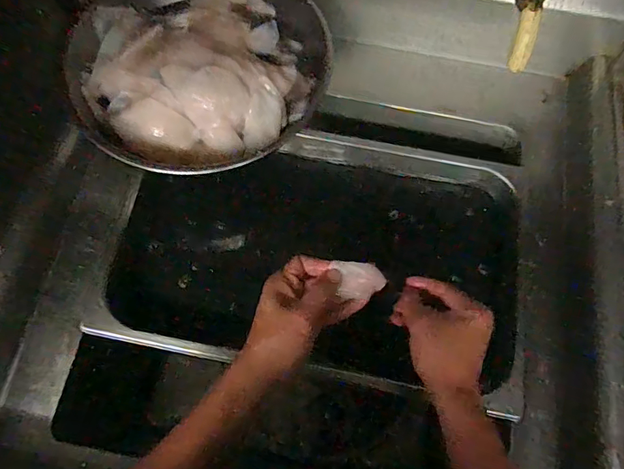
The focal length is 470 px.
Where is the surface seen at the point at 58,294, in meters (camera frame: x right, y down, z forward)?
(-0.289, 0.068, 0.538)

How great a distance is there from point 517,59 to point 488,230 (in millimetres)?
318

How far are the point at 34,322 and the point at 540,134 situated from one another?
681 mm

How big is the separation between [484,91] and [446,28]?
10.5 centimetres

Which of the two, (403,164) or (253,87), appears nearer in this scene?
(253,87)

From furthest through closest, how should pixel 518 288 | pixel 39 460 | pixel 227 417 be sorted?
pixel 518 288 → pixel 39 460 → pixel 227 417

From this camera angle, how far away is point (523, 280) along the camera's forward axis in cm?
58.8

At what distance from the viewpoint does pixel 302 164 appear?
684mm

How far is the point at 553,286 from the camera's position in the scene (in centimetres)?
57.2

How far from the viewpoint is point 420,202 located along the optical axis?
67.9cm

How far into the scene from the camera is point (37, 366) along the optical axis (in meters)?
0.52

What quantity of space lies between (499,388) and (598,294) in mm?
156

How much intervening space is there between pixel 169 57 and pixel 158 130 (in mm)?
83

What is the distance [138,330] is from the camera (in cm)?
59.4

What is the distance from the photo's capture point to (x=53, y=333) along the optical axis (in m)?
0.53

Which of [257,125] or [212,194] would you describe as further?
[212,194]

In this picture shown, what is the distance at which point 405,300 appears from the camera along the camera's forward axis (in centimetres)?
48.5

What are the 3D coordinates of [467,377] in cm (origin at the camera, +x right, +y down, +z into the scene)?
(14.3, 13.1, 43.4)

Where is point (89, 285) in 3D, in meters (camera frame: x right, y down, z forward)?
(-0.265, 0.060, 0.561)

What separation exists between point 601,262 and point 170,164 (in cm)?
52.0

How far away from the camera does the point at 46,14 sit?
1.746ft

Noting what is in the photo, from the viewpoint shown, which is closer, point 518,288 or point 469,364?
point 469,364

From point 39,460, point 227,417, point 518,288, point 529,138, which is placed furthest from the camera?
point 529,138
